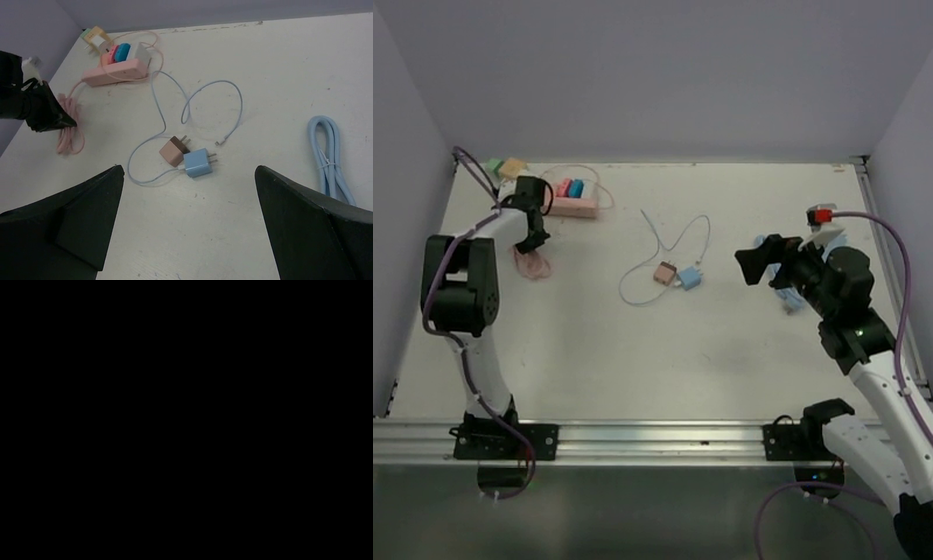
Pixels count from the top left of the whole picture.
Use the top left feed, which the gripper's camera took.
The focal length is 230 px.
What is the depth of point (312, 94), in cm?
40.6
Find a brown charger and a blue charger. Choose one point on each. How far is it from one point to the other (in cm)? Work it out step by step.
Brown charger: at (173, 150), depth ~ 42.9 cm
Blue charger: at (197, 163), depth ~ 39.7 cm
Offset across the image ~ 4.9 cm
Depth offset = 42.9 - 39.7 = 3.2 cm
Straight-line distance = sqrt(offset across the image**2 + depth offset**2) = sqrt(4.9**2 + 3.2**2) = 5.9 cm
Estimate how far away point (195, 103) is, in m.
0.492
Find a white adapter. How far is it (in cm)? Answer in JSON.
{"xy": [140, 52], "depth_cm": 58.7}
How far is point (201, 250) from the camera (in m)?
0.359
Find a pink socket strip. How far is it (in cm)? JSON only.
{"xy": [117, 71], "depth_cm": 57.4}
